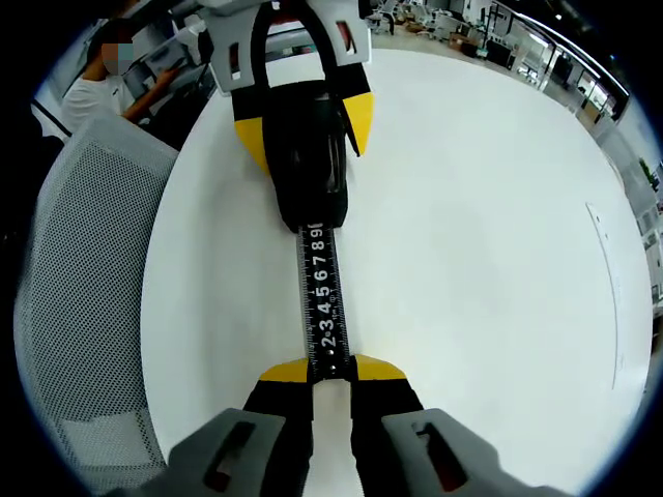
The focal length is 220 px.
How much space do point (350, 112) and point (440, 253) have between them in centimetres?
11.5

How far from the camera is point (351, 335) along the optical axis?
0.426 ft

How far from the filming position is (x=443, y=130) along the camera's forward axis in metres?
0.191

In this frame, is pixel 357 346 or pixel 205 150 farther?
pixel 205 150

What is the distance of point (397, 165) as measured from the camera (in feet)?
0.572

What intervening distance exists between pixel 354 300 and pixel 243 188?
0.442 feet

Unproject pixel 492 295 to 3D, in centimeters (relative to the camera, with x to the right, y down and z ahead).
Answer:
(11.7, 2.9, 12.9)

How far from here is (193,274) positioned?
152 millimetres

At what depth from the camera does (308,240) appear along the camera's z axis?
0.454 ft

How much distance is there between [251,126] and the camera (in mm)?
117

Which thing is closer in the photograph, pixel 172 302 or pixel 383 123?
pixel 172 302

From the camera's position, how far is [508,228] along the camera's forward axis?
147 millimetres

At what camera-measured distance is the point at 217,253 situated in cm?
15.7

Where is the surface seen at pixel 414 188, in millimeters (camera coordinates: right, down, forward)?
(65, -54, 164)

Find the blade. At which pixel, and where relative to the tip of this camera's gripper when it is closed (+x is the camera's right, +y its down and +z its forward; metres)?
[320, 286], offset (-0.012, -0.043, 0.005)

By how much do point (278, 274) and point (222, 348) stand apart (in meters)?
0.068

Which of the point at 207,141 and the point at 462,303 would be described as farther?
the point at 207,141

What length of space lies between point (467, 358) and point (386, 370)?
77 mm
